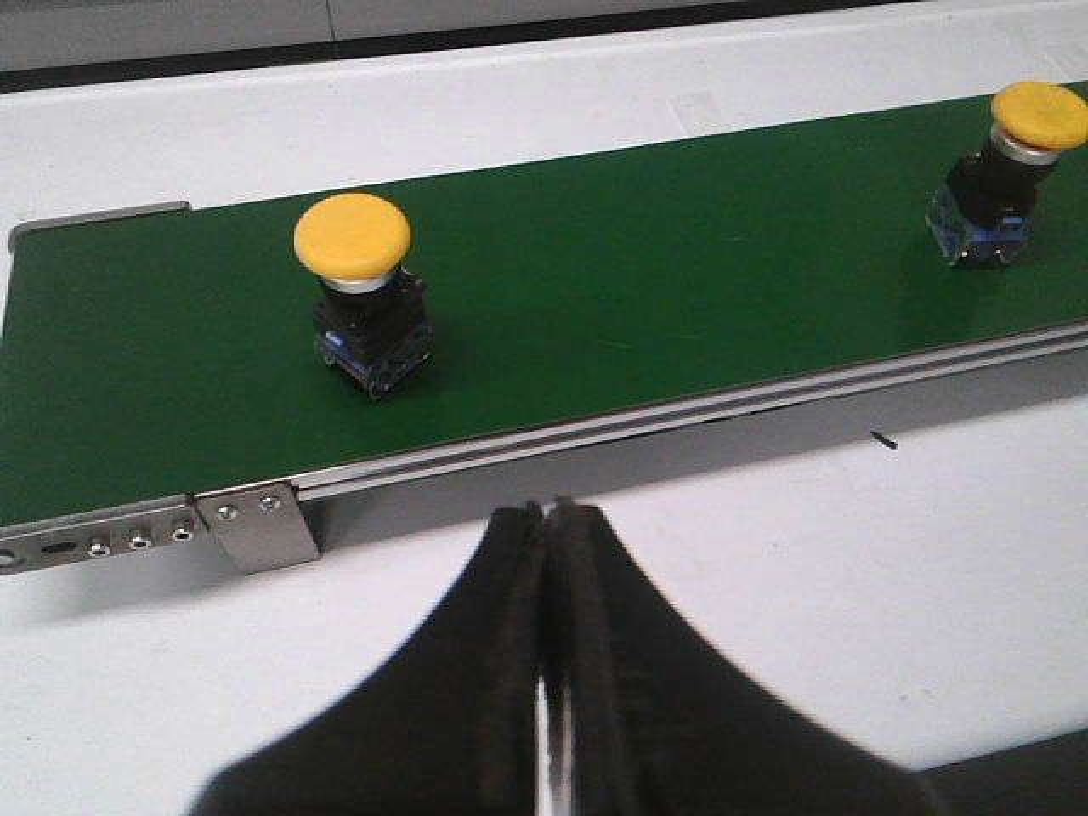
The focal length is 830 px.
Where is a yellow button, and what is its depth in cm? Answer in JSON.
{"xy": [352, 237], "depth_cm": 27.9}
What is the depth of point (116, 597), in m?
0.352
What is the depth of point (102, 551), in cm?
30.7
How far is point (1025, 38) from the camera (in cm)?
60.8
